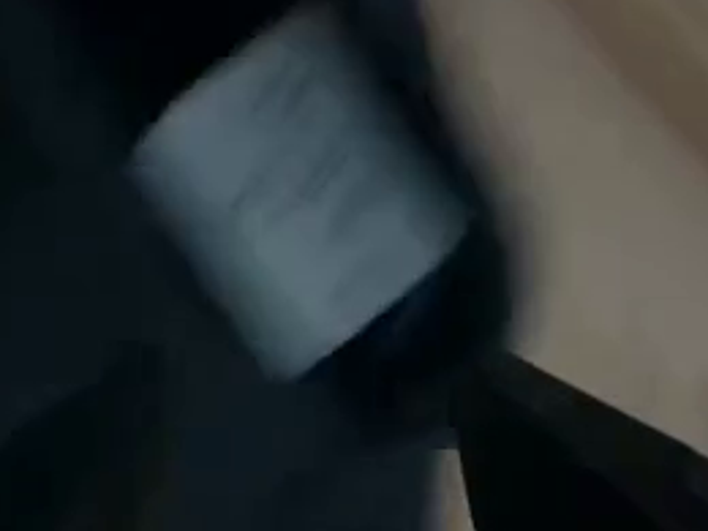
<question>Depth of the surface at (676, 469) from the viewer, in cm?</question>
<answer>7.7 cm</answer>
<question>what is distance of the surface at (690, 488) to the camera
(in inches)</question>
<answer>2.9 in</answer>
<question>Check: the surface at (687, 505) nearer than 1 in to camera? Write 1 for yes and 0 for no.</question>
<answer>0</answer>
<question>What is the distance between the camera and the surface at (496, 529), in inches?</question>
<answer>3.8 in</answer>
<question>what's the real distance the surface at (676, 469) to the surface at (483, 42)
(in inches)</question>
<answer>14.4 in</answer>
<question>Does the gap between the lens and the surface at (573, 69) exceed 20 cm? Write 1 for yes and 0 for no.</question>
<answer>1</answer>
